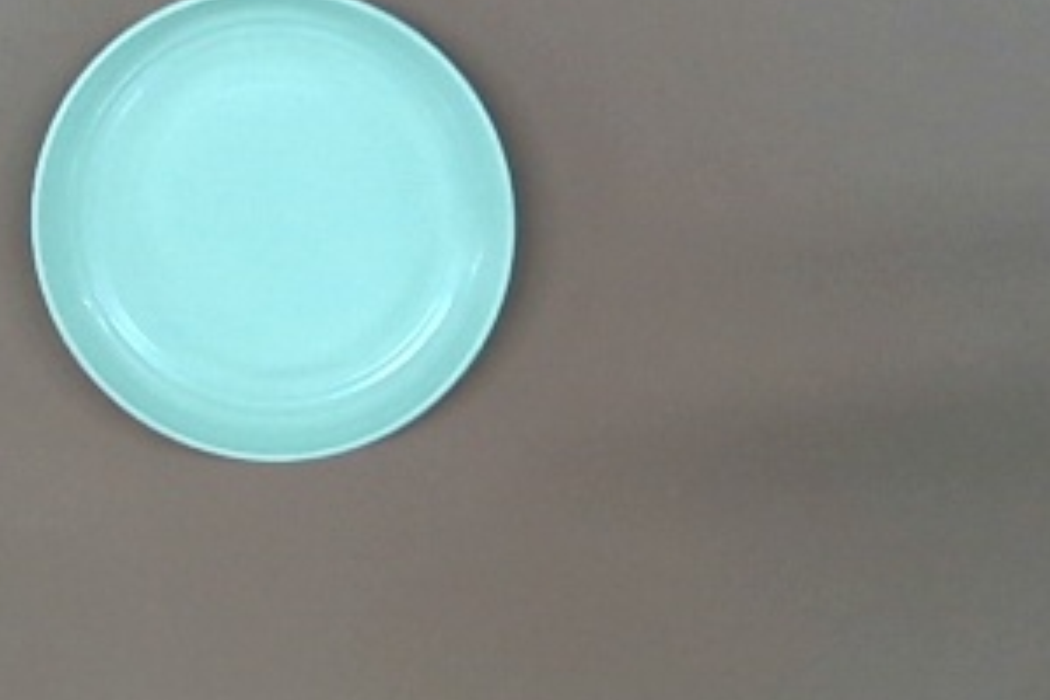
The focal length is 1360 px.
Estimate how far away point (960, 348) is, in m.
0.585
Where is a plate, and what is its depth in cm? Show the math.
Position in the image: (271, 183)
Edge pixels: (33, 222), (512, 222)
Apparent size = 512 - 33 = 479 px
True size: about 19.8 cm
Distance = focal length * true size / apparent size = 1360 * 19.8 / 479 = 56.2 cm
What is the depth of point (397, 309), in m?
0.581
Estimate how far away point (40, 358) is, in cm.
59.7
